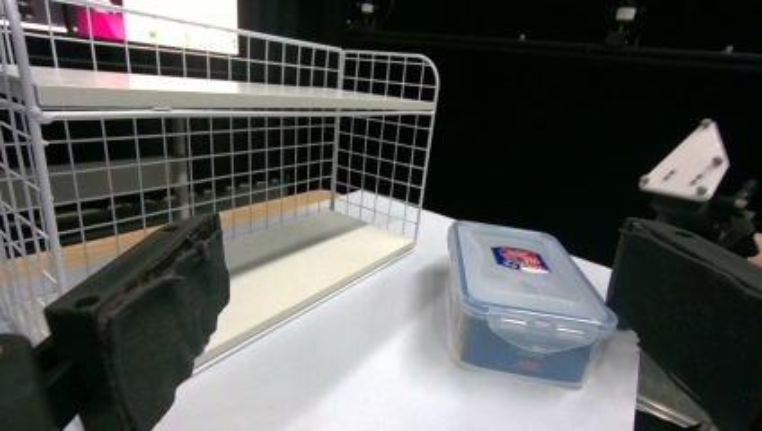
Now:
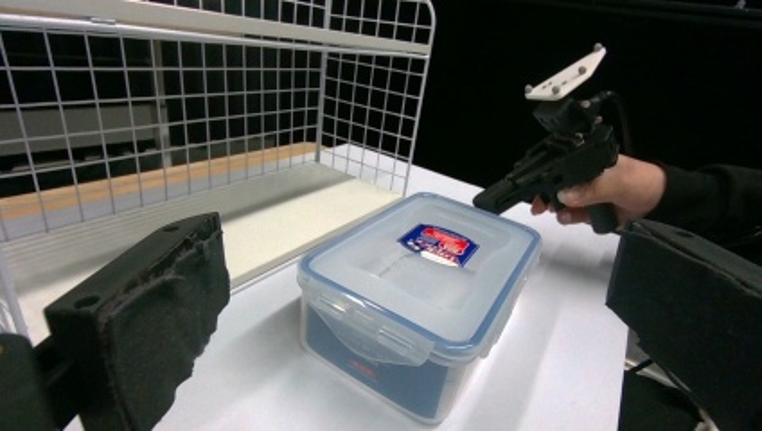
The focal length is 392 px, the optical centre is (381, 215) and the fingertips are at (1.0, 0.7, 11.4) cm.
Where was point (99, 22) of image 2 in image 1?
[159, 110]
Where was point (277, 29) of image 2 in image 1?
[296, 101]
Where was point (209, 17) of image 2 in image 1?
[241, 97]
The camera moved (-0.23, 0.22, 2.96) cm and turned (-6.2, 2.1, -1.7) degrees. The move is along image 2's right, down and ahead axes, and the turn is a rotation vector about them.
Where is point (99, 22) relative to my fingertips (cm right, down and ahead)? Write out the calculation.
In image 1: (159, 110)
Lens distortion: small
Without the rotation = (159, 110) rotated by (6.2, -2.1, 1.7) degrees = (135, 53)
Shift in x = 135 − 99 = 36 px
Pixels from centre = 135 − 381 = -246 px
Depth = (focal length × move right − pixels from centre × move ahead) ÷ shift = (392 × (-0.23) − (-246) × 2.96) ÷ 36 = (-90.16 − (-728.16)) ÷ 36 = 638 ÷ 36 = 17.7 cm
Right of the camera ≈ -12.9 cm
Down from the camera ≈ -8.9 cm
Offset = (right, down, depth) − fingertips = (-12.9, -8.9, 17.7) − (1.0, 0.7, 11.4) = (-13.9, -9.6, 6.3) cm
If I closed now, would that point be between the fingertips? no
